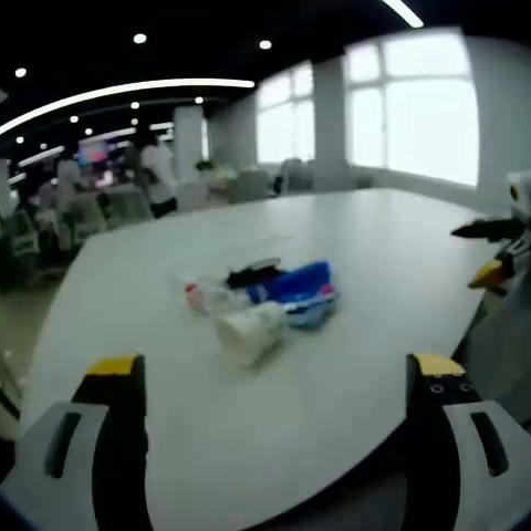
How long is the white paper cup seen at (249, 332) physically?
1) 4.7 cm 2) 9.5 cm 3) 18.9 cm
2
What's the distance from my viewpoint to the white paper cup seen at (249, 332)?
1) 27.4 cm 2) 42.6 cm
1
